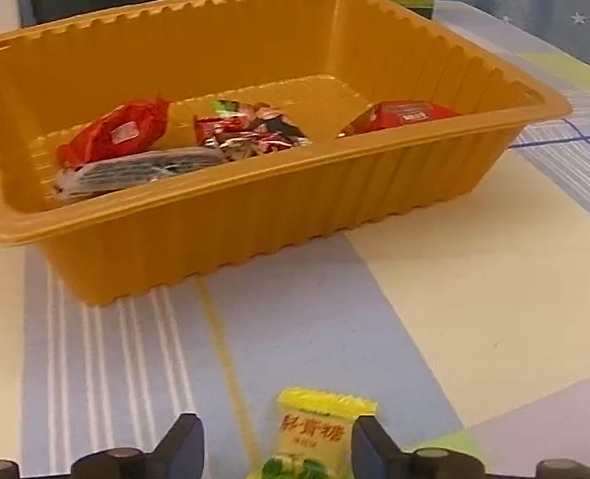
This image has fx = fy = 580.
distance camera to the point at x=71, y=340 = 21 centimetres
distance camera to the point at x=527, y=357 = 21 centimetres
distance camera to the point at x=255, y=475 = 16 centimetres
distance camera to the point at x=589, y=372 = 21 centimetres
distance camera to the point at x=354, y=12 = 38 centimetres
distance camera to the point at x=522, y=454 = 18 centimetres
